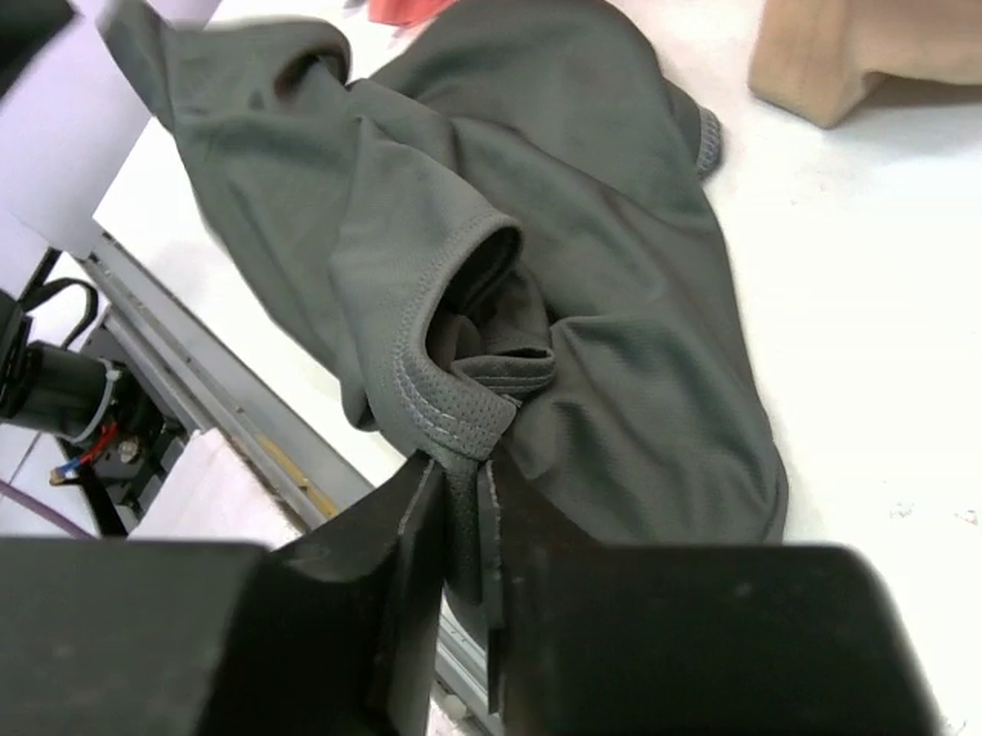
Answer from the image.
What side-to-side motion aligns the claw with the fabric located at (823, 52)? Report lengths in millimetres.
right: 128
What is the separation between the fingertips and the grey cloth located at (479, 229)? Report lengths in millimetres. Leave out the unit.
56
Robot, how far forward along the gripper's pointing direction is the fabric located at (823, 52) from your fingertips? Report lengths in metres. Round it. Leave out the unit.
0.15
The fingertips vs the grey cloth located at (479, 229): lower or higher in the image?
lower
